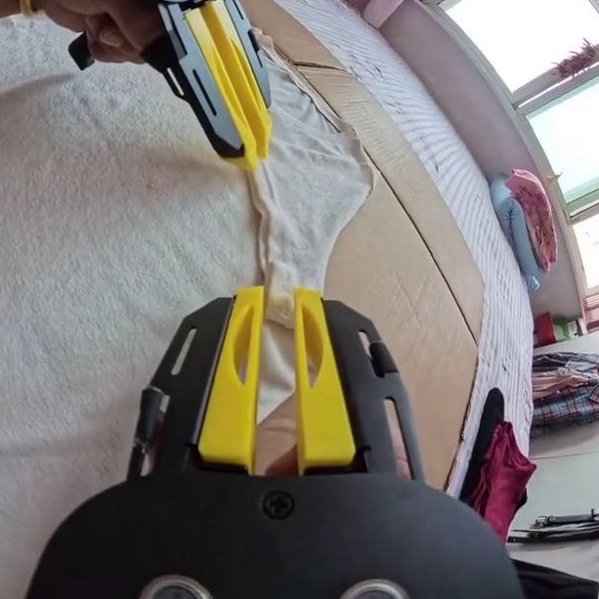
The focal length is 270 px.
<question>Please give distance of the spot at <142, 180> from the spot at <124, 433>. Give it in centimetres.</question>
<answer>24.4 centimetres</answer>
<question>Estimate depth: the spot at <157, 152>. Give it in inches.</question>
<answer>10.2 inches</answer>
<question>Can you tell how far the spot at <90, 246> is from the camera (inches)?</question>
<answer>7.8 inches</answer>
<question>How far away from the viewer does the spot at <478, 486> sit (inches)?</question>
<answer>19.9 inches</answer>
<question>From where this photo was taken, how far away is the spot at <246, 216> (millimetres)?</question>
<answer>316 millimetres</answer>
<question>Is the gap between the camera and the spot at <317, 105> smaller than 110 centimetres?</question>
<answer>yes</answer>
